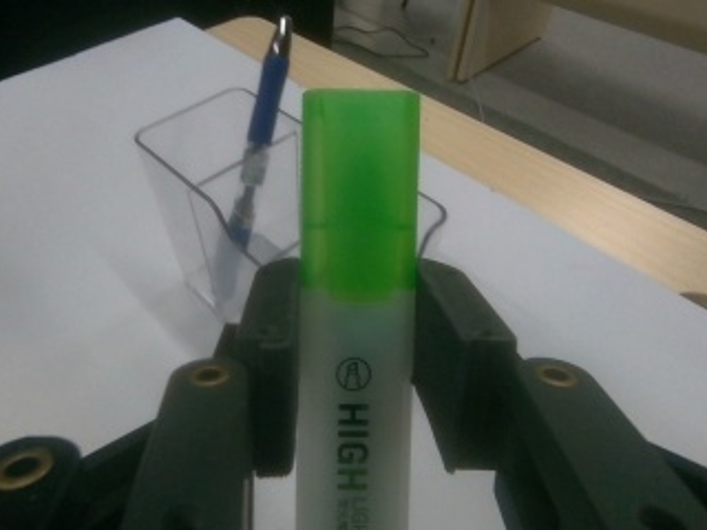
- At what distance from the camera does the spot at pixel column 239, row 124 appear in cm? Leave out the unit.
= 23.8
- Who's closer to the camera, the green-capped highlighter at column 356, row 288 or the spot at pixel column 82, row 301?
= green-capped highlighter at column 356, row 288
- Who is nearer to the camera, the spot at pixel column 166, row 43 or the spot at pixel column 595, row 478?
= spot at pixel column 595, row 478
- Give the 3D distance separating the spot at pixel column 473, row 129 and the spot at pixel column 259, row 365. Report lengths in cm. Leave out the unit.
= 40.9
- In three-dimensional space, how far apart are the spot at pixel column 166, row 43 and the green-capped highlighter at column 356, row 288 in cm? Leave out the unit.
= 48.6
